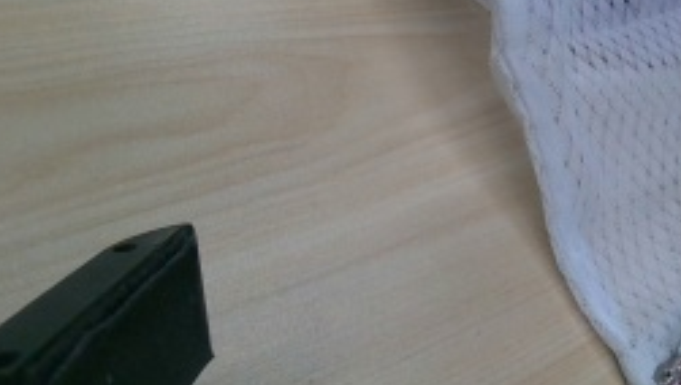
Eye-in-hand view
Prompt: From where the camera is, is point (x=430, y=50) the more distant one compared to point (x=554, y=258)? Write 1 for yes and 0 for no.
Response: 1

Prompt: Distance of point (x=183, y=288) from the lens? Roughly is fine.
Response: approx. 9 centimetres

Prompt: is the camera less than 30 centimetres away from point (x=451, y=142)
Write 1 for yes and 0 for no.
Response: 1

